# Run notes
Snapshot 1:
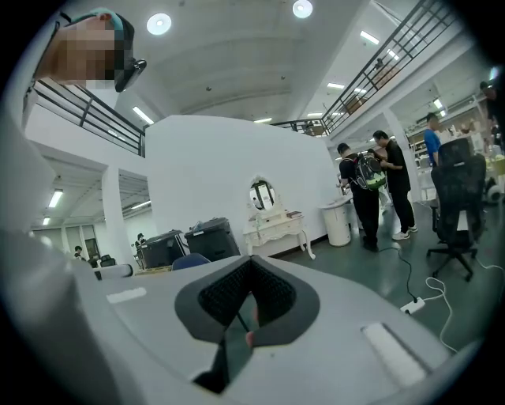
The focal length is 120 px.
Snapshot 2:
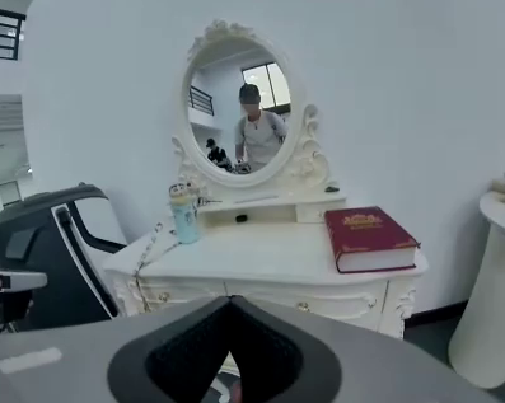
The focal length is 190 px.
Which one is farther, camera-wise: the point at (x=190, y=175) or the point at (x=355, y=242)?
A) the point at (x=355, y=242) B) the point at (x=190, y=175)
B) the point at (x=190, y=175)
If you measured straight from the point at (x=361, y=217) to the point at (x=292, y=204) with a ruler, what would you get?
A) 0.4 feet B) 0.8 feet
B) 0.8 feet
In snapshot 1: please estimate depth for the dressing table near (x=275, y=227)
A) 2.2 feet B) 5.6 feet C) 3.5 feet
B) 5.6 feet
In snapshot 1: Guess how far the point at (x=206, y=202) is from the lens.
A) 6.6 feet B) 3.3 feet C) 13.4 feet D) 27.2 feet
A) 6.6 feet
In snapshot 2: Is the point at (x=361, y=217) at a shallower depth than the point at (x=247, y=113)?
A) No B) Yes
B) Yes
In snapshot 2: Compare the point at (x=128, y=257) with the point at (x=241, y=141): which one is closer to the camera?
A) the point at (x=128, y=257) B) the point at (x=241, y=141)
A) the point at (x=128, y=257)
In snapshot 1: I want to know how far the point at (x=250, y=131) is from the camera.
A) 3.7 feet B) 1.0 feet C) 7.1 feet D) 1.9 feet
C) 7.1 feet
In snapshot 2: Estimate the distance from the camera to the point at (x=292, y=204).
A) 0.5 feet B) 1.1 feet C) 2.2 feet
C) 2.2 feet
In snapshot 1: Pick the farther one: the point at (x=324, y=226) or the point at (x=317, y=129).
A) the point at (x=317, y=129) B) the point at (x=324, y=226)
A) the point at (x=317, y=129)
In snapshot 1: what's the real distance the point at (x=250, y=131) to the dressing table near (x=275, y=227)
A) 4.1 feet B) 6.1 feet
B) 6.1 feet
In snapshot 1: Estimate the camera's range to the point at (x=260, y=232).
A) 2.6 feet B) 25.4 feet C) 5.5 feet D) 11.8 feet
C) 5.5 feet
